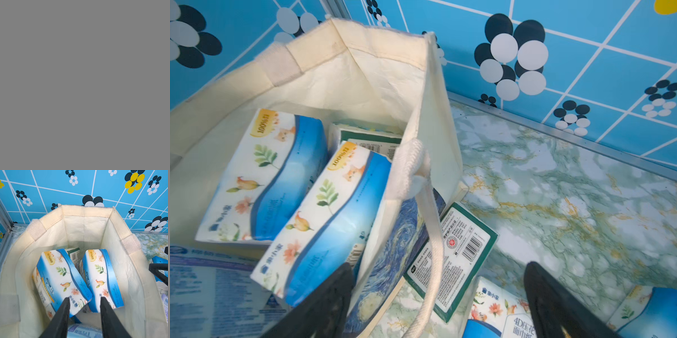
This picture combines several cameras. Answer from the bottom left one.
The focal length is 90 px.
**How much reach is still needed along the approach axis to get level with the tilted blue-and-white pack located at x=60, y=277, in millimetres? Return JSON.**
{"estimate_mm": 86}

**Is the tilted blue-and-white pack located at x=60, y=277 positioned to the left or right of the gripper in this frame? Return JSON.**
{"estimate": "left"}

